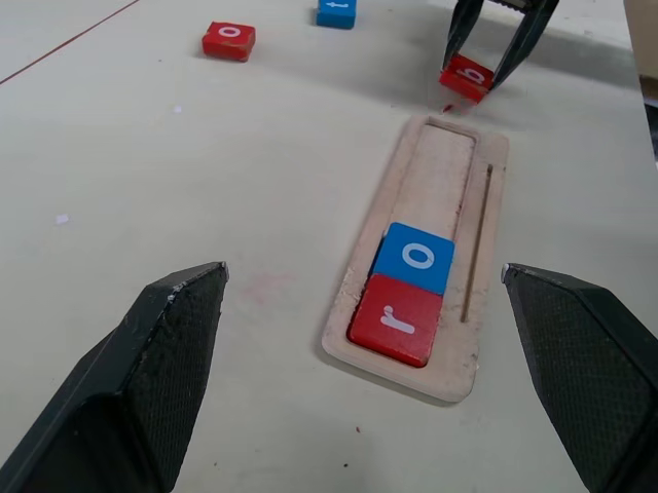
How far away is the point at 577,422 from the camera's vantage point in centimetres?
7.2

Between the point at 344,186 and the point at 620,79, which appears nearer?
the point at 344,186

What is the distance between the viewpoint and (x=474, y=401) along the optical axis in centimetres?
14.5

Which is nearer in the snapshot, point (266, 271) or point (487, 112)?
point (266, 271)

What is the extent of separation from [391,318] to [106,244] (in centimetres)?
11.7

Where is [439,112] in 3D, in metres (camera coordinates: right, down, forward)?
(0.066, -0.082, 0.242)

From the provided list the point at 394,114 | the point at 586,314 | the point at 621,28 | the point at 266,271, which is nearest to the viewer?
the point at 586,314

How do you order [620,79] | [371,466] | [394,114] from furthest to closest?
1. [620,79]
2. [394,114]
3. [371,466]

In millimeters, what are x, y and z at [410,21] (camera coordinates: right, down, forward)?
(63, -176, 310)

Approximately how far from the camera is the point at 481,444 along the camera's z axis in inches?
5.36

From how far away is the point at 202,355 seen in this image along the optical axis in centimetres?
8.4

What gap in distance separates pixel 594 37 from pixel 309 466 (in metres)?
0.39

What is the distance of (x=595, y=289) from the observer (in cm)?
7.4

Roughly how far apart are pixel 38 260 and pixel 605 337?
0.600ft

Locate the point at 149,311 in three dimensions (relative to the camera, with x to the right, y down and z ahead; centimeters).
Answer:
(-3.1, 1.1, 6.9)

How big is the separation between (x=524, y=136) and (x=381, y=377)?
0.17 meters

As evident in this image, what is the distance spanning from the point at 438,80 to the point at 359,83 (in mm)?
54

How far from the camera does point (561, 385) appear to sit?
0.08 metres

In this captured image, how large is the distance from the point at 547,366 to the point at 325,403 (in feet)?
0.25

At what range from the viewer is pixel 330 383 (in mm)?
142

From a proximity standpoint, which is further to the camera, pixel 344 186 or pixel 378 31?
pixel 378 31

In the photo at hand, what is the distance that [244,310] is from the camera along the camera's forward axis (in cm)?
15.5

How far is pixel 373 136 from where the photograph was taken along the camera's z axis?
0.22 metres
